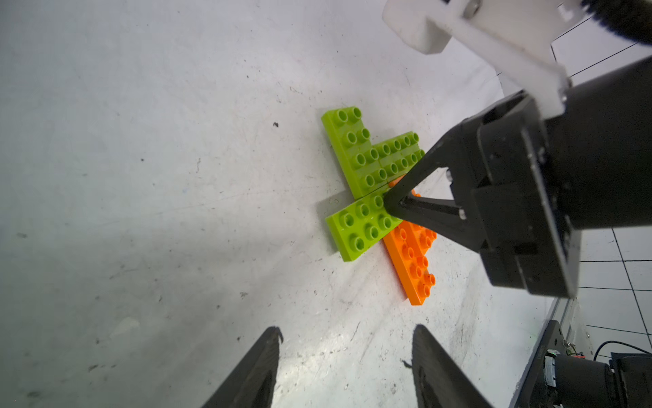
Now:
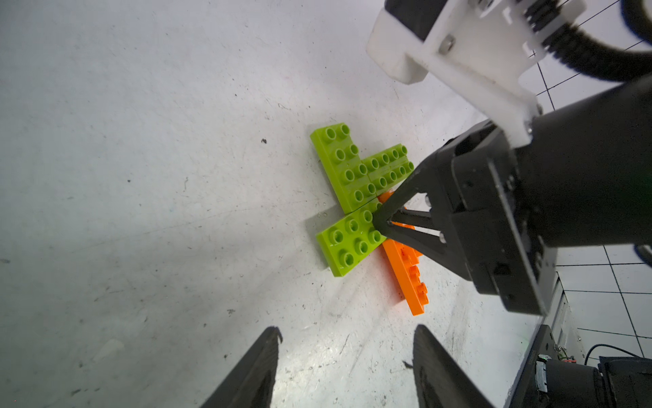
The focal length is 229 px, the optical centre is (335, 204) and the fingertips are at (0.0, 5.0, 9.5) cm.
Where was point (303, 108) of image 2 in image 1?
[314, 92]
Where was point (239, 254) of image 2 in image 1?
[252, 237]
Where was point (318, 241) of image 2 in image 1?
[328, 227]
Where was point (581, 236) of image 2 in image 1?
[613, 220]
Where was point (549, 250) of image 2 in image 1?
[575, 232]
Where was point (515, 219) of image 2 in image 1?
[547, 193]
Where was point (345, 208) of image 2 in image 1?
[356, 193]
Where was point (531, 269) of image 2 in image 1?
[561, 248]
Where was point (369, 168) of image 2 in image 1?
[380, 154]
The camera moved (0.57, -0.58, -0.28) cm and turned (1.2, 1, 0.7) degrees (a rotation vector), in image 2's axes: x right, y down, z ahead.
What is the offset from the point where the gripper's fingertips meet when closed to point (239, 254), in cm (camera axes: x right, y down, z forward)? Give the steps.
Match in image 1: (252, 237)
Lens distortion: small, but non-square pixels can throw off triangulation
Depth ≈ 13.3 cm
Right of the camera ≈ -5.6 cm
Down from the camera ≈ 2.7 cm
From the fingertips = (right, down, depth) − fingertips = (-5.6, 2.7, 13.3) − (0.0, 5.0, 9.5) = (-5.6, -2.3, 3.8) cm
Would closing now pinch that exact spot? no
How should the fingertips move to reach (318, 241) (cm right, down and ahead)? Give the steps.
Match in image 1: (328, 227)
Lens distortion: small
Without the rotation = (328, 227) rotated by (-1.2, -1, -0.7) degrees = (324, 232)
Parallax in y = 232 − 241 = -9 px, too small to triangulate
Depth ≈ 15.5 cm
Right of the camera = (x − centre x) × depth / focal length = (318 − 335) × 15.5 / 229 = -1.2 cm
Down from the camera = (y − centre y) × depth / focal length = (241 − 204) × 15.5 / 229 = 2.5 cm
From the fingertips = (right, down, depth) − fingertips = (-1.2, 2.5, 15.5) − (0.0, 5.0, 9.5) = (-1.2, -2.5, 6.0) cm
Would closing now pinch that exact spot? no
